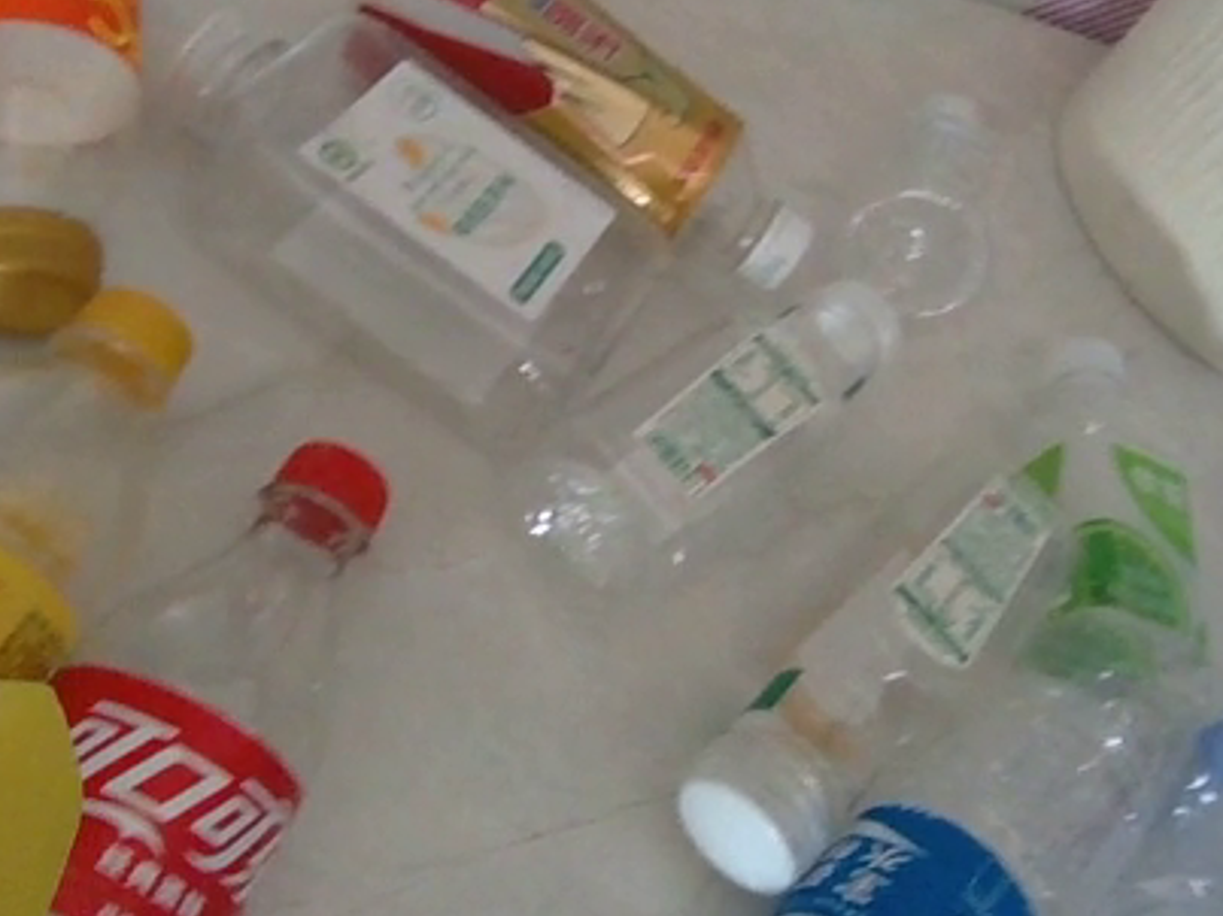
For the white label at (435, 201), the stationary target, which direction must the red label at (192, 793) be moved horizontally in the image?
right

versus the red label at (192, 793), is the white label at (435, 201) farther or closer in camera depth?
farther

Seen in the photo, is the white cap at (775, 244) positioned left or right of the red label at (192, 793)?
right

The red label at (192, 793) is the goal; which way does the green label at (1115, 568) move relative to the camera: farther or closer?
closer

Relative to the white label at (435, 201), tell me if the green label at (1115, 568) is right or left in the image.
right

